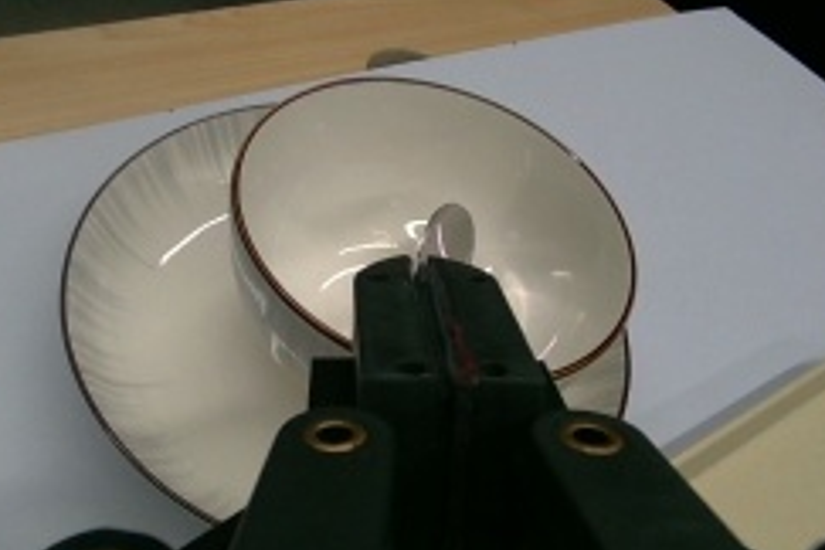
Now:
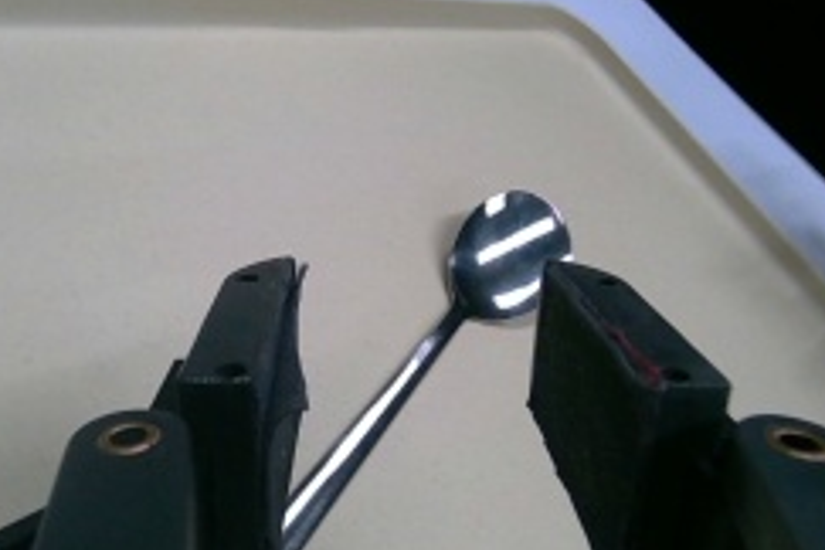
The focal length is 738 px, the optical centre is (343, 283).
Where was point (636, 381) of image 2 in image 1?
on the gripper
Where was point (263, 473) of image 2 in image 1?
on the gripper
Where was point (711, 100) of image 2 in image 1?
out of view
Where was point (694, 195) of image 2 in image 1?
out of view
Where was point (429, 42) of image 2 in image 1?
hidden
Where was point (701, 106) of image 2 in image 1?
out of view
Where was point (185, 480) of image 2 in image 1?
on the gripper
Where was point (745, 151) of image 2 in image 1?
out of view
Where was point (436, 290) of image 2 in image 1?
out of view
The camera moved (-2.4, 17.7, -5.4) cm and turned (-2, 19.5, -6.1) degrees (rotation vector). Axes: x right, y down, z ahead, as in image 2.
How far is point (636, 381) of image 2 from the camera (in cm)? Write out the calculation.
Same point in image 1: it moves with the camera, so can't triangulate
Depth ≈ 7.4 cm
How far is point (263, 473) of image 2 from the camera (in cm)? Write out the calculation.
Same point in image 1: it moves with the camera, so can't triangulate
Depth ≈ 7.6 cm
